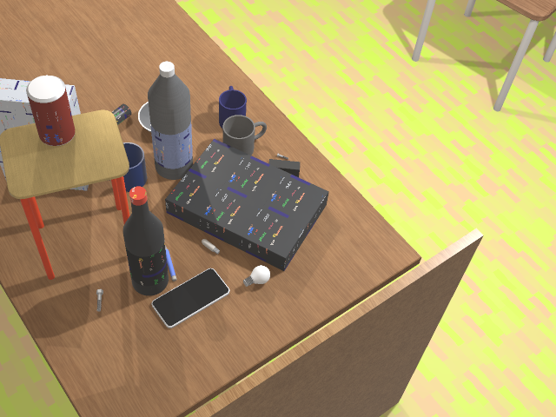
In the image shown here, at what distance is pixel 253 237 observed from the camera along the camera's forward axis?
1.594 metres

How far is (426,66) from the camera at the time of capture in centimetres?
296.1

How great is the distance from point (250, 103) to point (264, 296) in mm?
552

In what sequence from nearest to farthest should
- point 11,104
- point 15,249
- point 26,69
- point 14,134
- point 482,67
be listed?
1. point 14,134
2. point 11,104
3. point 15,249
4. point 26,69
5. point 482,67

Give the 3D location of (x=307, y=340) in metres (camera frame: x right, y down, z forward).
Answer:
(0.050, 0.228, 1.298)

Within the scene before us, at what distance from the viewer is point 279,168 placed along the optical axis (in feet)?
5.605

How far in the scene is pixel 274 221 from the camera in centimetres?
162.2

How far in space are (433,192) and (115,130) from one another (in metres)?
1.445

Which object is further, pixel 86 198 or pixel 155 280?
pixel 86 198

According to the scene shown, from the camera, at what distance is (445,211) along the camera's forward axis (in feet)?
8.353

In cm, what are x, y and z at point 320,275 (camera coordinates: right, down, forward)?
(9.0, 14.4, 161.1)

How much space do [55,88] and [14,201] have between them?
1.504 feet

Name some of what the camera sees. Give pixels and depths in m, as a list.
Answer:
- can (50, 110): 1.310 m
- mug (241, 130): 1.803 m

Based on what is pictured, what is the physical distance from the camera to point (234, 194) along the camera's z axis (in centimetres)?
165.9

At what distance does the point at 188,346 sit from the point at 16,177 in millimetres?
462

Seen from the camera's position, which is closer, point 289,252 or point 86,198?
point 289,252

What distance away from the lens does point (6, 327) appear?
7.197ft

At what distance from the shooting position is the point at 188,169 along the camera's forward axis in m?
1.735
